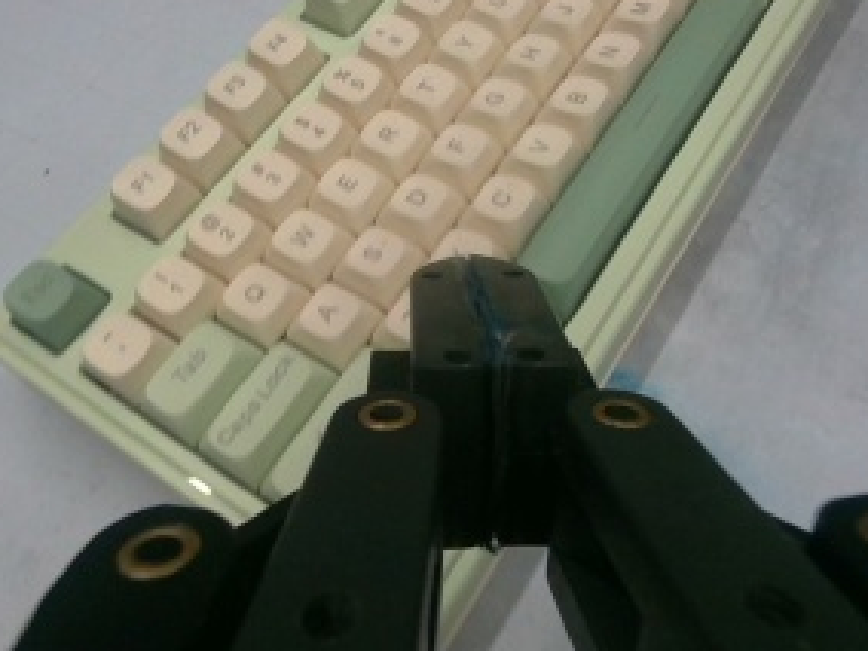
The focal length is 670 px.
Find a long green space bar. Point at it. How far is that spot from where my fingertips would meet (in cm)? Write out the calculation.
Where the fingertips would meet: at (461, 329), depth: about 10.8 cm
Long green space bar: at (637, 142), depth: about 16.5 cm
Ahead = object depth - fingertip depth = 16.5 - 10.8 = 5.7 cm
Right of the fingertips: about 4.7 cm
Down from the fingertips: about -5.0 cm
Distance = sqrt(ahead^2 + right^2 + down^2) = sqrt(5.7^2 + 4.7^2 + (-5.0)^2) = 8.9 cm
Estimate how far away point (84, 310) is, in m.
0.165
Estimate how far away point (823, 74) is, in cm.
20.2
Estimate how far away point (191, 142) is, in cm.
17.7
